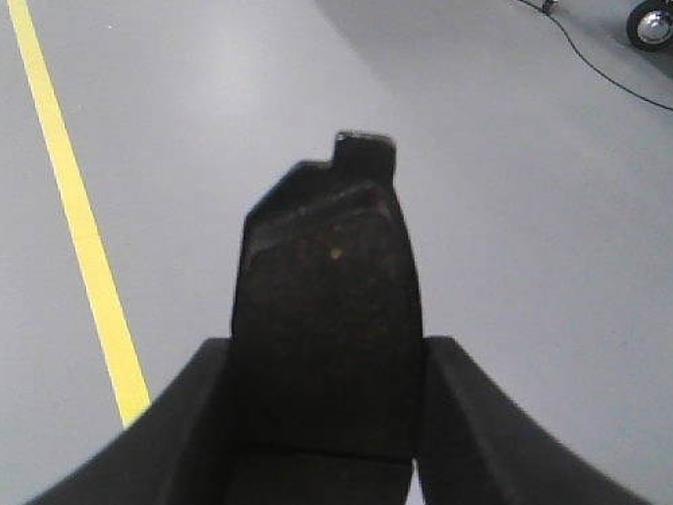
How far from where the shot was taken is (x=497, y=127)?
6.744 feet

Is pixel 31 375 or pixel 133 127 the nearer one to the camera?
pixel 31 375

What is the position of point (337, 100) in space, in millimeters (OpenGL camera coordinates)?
(2, 471, -2029)

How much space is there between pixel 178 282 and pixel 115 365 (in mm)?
237

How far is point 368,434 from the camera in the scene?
115 millimetres

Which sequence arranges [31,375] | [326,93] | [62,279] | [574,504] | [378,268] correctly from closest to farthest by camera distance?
1. [574,504]
2. [378,268]
3. [31,375]
4. [62,279]
5. [326,93]

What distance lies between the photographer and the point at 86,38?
6.772 ft

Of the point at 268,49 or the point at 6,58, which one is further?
the point at 268,49

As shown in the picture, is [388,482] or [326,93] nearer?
[388,482]

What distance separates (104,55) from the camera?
2.008 m

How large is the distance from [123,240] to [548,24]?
6.372 feet

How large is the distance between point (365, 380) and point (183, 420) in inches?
1.29

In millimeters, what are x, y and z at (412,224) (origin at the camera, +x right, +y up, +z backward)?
(191, 72, -1673)

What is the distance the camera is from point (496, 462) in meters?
0.084

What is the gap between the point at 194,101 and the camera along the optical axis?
190.8cm

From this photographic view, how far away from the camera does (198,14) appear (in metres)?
2.279

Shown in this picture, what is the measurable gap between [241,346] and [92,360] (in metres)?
1.244

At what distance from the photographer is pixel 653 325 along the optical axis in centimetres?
156.1

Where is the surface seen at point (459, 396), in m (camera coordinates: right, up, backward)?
(0.018, -0.021, -0.100)

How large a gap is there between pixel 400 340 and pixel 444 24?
2581 mm

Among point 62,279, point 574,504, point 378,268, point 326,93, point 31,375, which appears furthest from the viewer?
point 326,93

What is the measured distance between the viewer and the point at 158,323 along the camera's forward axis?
1346 mm

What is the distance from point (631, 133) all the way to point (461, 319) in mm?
1080
